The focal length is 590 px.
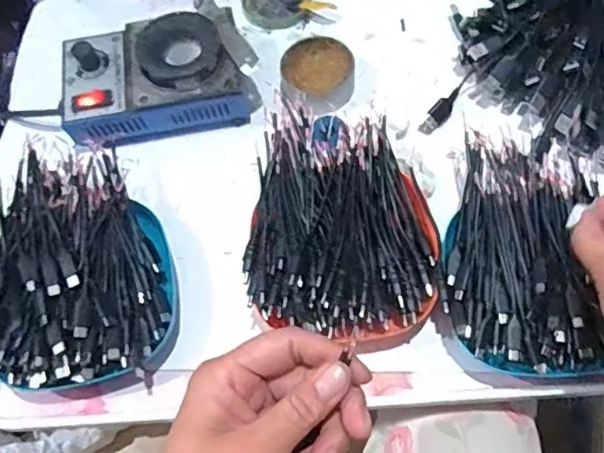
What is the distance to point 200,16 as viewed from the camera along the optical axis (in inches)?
20.17

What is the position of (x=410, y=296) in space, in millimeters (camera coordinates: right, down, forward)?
(76, 49, 403)

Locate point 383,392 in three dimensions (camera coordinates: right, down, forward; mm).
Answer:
(59, 118, 411)

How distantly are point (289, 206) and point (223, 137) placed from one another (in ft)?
0.410

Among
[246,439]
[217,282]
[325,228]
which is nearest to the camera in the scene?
[246,439]

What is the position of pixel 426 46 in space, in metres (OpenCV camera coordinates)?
(0.117, -0.167, 0.547)

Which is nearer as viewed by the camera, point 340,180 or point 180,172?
point 340,180

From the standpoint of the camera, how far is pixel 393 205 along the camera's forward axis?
0.441 m

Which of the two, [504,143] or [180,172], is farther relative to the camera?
[180,172]

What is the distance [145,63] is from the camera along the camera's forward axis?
1.655 ft

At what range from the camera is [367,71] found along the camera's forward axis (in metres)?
0.535

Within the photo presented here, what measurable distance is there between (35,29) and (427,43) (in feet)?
1.249

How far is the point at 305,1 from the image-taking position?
1.869 feet

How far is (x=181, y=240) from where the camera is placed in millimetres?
493

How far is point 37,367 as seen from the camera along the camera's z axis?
1.307 ft

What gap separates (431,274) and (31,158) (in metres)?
0.313

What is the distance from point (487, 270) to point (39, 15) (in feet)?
1.626

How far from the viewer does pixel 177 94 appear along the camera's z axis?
0.505 m

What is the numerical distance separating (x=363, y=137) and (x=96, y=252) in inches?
8.49

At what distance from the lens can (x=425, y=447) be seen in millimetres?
437

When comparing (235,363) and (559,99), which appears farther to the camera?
(559,99)

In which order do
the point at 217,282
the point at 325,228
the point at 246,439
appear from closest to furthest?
the point at 246,439 < the point at 325,228 < the point at 217,282

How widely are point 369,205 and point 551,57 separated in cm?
20.4
